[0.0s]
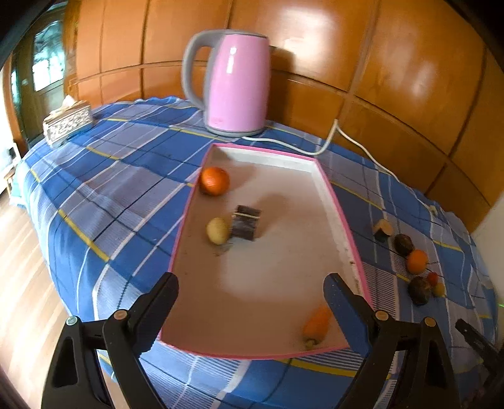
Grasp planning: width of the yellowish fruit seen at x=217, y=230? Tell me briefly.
Around 24mm across.
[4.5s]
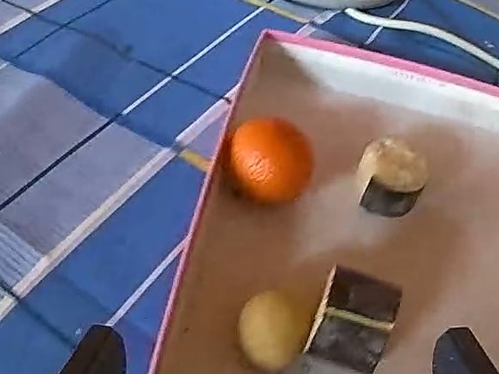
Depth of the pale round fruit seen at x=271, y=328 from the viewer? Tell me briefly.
Looks like 176mm.
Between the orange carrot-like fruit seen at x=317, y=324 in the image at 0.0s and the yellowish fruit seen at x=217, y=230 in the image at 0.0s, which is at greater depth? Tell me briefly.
The yellowish fruit, I'd say.
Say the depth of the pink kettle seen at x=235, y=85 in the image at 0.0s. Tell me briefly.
Close to 316mm.
